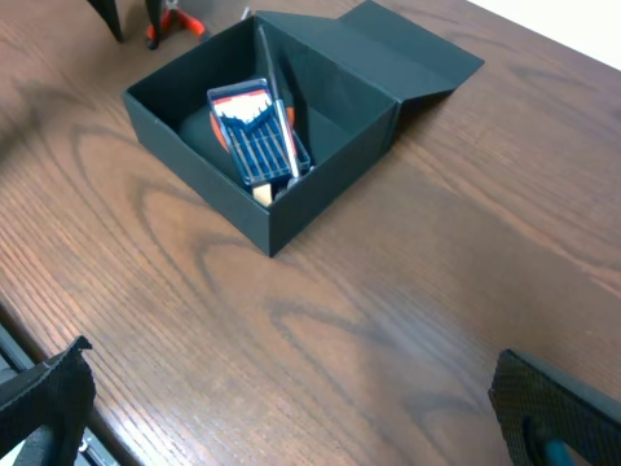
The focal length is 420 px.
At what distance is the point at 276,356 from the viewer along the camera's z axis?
1.152 feet

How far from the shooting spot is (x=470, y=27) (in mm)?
618

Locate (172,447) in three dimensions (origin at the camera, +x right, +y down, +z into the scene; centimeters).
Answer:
(-10.4, 16.1, 30.9)

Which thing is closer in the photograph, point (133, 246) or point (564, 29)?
point (133, 246)

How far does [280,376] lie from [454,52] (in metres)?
0.490

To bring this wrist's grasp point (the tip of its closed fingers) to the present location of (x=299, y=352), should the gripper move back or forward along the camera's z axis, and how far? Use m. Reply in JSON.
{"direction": "forward", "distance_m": 0.260}

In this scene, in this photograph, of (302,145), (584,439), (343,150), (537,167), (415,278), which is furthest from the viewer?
(537,167)

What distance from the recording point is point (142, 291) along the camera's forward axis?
1.207 ft

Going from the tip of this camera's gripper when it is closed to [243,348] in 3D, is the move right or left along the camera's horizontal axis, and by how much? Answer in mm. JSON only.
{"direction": "left", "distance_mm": 51}

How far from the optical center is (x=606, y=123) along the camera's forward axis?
21.14 inches

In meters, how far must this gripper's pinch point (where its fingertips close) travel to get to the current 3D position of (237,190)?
0.260

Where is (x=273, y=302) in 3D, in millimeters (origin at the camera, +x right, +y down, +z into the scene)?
(-33, 62, 375)

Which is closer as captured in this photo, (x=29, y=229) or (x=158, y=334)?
(x=158, y=334)

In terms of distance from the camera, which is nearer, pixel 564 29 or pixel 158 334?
pixel 158 334

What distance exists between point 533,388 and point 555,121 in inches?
21.47

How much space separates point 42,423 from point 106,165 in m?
0.409

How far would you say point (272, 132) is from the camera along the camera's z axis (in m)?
0.443

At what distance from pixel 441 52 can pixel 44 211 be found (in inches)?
20.81

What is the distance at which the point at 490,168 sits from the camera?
48.1 cm

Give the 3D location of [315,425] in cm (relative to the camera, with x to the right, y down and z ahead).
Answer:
(0.3, 15.0, 32.7)

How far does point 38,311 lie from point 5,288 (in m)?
0.040

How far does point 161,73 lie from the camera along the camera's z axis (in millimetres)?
406

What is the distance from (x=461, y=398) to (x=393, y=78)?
0.324m

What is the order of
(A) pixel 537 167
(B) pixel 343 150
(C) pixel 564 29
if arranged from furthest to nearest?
(C) pixel 564 29
(A) pixel 537 167
(B) pixel 343 150

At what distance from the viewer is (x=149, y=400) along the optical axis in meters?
0.324

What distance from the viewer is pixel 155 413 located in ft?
1.048

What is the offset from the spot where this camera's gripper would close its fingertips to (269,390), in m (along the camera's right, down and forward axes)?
(-0.028, 0.092, 0.242)
